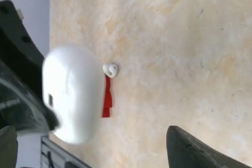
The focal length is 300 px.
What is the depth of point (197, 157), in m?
0.106
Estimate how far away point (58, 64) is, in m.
0.162
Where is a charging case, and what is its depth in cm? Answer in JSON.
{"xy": [73, 92], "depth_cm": 16.3}
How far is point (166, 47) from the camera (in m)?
0.348
